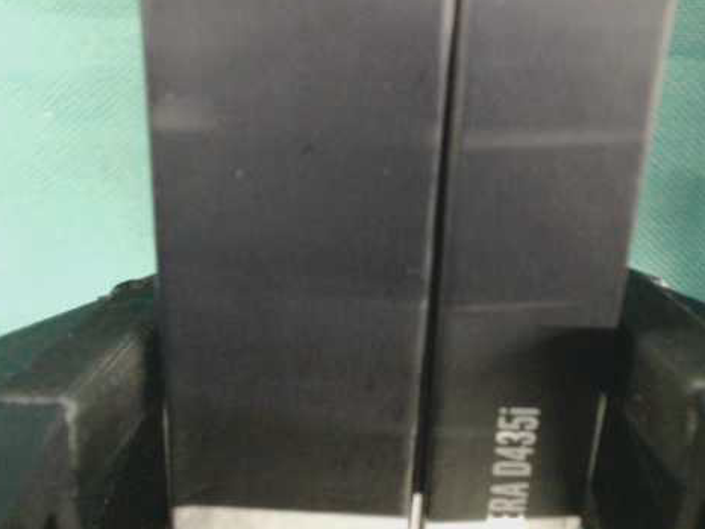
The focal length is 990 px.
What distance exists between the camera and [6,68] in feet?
0.723

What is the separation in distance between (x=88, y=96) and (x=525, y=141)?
5.97 inches

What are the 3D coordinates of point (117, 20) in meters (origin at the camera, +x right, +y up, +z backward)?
(-0.050, 0.052, -0.212)

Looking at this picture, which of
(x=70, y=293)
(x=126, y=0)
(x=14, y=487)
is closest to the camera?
(x=14, y=487)

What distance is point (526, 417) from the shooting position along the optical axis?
0.109m

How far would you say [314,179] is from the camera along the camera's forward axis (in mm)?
95

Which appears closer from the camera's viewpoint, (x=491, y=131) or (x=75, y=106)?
(x=491, y=131)

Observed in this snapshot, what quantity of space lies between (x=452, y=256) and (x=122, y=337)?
1.53 inches

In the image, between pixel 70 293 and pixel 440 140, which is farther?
pixel 70 293

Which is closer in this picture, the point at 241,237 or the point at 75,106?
the point at 241,237

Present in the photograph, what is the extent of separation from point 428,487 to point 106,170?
0.143 meters

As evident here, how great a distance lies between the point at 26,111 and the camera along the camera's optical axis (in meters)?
0.226

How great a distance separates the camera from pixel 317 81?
3.54 inches

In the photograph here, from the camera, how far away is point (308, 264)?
0.100 metres

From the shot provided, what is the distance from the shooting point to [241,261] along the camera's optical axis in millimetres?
100

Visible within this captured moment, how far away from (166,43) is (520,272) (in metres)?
0.042

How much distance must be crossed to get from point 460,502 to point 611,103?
0.050 metres

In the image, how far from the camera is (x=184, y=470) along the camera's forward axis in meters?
0.110

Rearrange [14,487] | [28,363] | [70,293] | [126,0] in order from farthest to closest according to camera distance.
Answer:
[70,293]
[126,0]
[28,363]
[14,487]

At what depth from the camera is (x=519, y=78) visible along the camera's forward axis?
0.090m

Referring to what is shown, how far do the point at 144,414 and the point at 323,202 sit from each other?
40 millimetres

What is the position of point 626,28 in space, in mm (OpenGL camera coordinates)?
(25, 22, -88)

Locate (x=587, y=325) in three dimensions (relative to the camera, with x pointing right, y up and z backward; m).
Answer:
(0.025, -0.006, -0.104)
